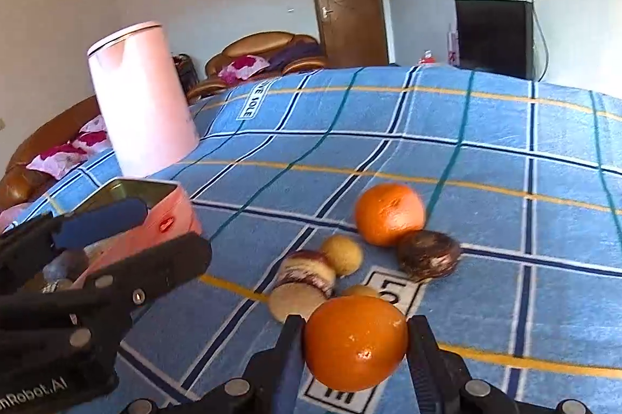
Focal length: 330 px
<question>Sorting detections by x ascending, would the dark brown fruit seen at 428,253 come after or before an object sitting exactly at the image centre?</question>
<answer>after</answer>
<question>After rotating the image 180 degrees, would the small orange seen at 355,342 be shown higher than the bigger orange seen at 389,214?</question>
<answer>yes</answer>
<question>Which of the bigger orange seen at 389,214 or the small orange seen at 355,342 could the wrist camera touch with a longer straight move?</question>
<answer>the bigger orange</answer>
